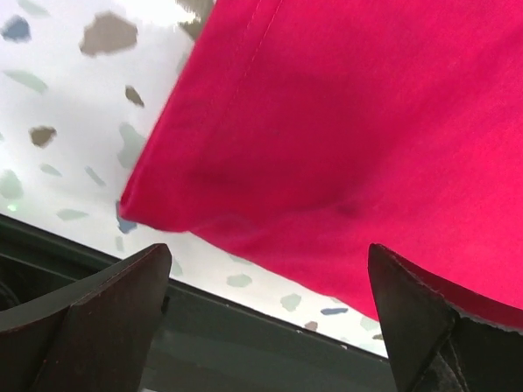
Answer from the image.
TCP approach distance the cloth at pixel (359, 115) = 1.4 inches
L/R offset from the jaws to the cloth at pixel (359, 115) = 1.5 inches to the right
